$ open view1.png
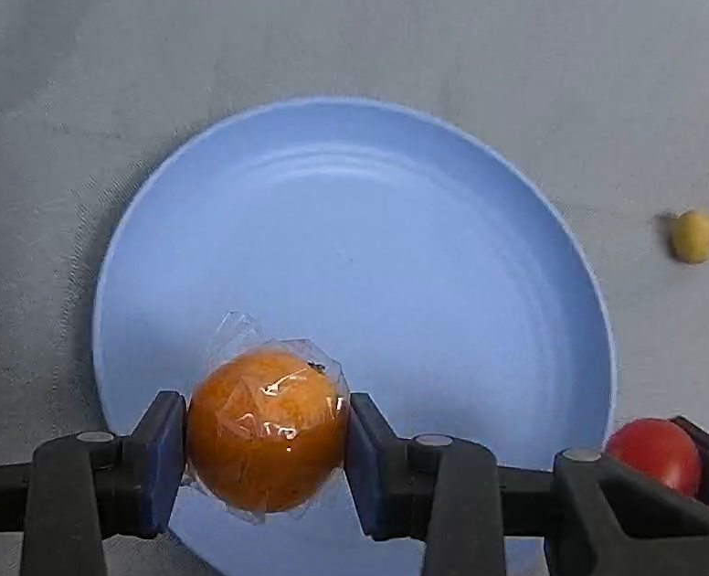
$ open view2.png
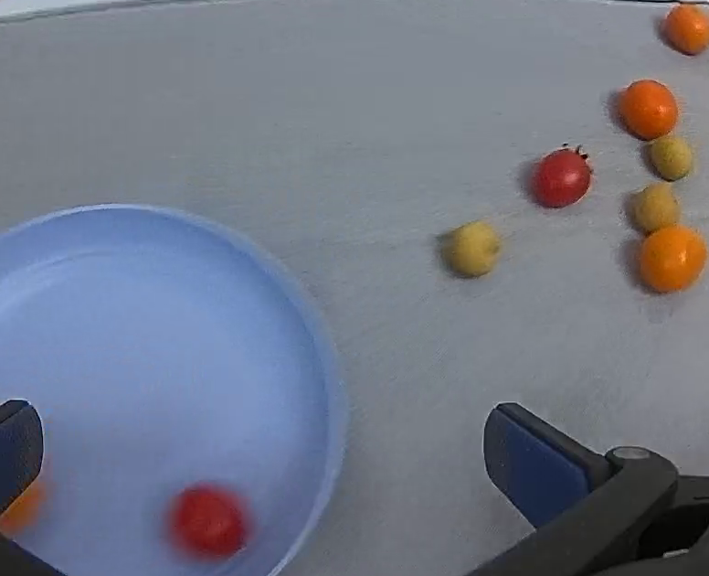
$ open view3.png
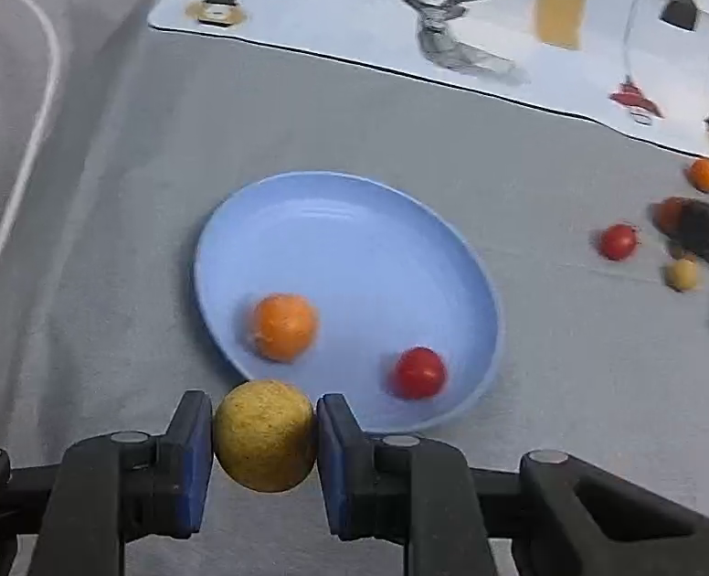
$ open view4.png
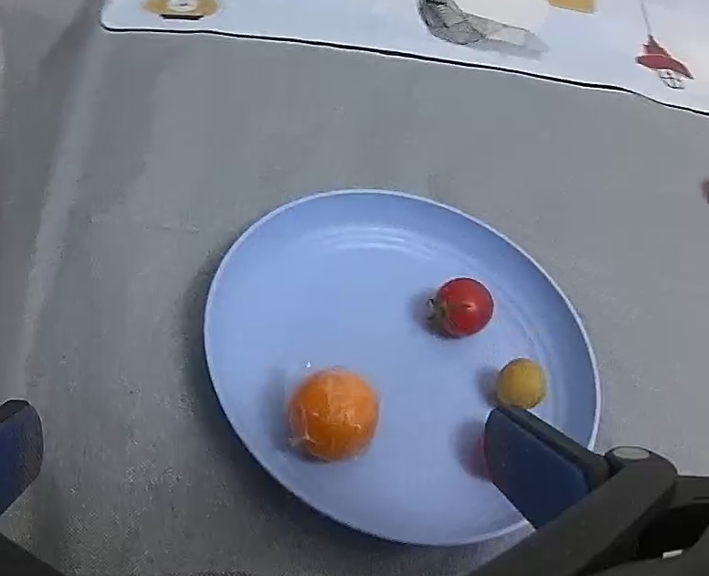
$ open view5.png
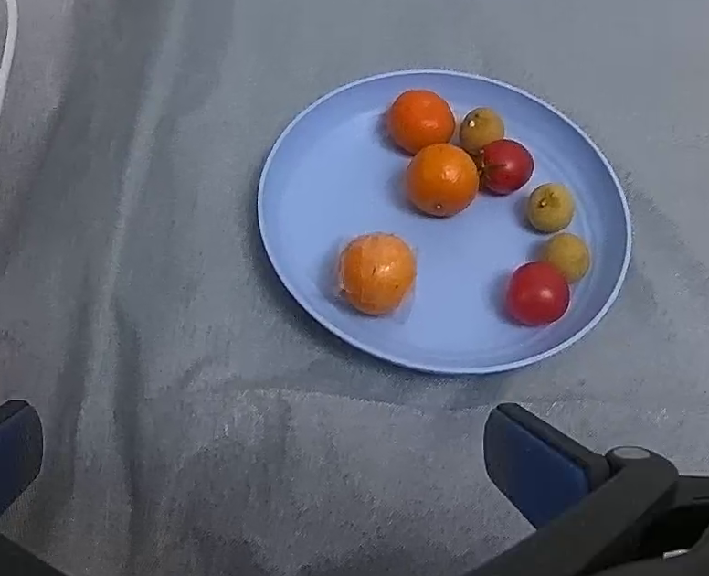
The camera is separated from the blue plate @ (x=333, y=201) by 365 mm.
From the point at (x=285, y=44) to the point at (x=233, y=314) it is 215 mm.
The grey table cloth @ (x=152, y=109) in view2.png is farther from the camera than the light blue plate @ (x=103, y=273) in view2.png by 65 mm.
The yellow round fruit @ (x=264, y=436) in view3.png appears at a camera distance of 129 mm.
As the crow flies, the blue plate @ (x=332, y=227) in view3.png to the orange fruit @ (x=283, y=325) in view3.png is 114 mm.
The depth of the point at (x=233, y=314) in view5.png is 334 mm.
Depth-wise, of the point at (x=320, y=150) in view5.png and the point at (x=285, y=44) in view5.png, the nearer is the point at (x=320, y=150) in view5.png.
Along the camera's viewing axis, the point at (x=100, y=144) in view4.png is 381 mm out.
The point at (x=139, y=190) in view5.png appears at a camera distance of 382 mm.
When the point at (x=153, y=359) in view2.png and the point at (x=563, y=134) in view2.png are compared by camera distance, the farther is the point at (x=563, y=134) in view2.png.
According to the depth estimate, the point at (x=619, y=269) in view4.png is 423 mm from the camera.
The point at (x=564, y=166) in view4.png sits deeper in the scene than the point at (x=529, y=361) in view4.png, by 145 mm.
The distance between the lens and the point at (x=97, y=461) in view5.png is 293 mm.
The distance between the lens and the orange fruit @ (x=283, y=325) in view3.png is 371 mm.
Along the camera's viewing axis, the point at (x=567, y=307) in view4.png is 353 mm out.
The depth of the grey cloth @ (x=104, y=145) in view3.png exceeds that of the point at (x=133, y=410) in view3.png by 116 mm.
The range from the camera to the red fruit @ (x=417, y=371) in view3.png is 392 mm.
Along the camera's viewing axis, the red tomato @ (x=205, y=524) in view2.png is 240 mm out.
